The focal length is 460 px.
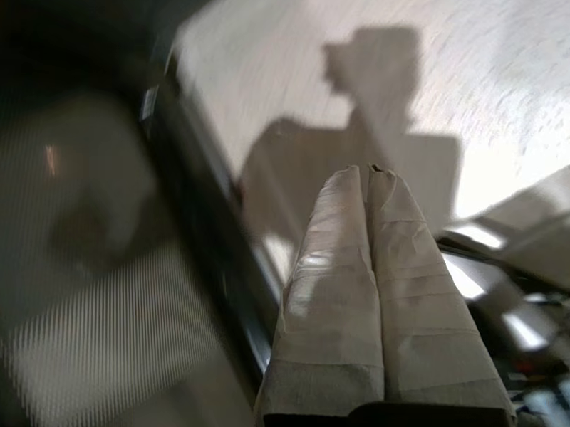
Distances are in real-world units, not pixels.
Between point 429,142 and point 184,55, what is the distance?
0.210m

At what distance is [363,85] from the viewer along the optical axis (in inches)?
13.28

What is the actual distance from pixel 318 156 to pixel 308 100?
4.4cm

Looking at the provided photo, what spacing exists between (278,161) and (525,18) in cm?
20.3

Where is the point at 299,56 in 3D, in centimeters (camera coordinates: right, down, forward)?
(1.2, -12.1, 35.1)

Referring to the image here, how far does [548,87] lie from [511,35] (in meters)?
0.043

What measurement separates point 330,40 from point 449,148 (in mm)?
120

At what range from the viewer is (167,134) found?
1.266ft

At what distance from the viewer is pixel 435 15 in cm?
31.6

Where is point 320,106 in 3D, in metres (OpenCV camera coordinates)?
(0.028, -0.082, 0.349)

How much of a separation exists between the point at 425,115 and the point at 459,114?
2.4 centimetres

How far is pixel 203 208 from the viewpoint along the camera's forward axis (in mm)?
387

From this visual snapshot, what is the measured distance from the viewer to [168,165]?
1.276 ft

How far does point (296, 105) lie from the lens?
13.99 inches

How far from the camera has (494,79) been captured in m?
0.307

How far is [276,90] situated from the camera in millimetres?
359

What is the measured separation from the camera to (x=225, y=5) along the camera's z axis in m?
0.367

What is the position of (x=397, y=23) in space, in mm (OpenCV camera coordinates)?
(82, -138, 326)
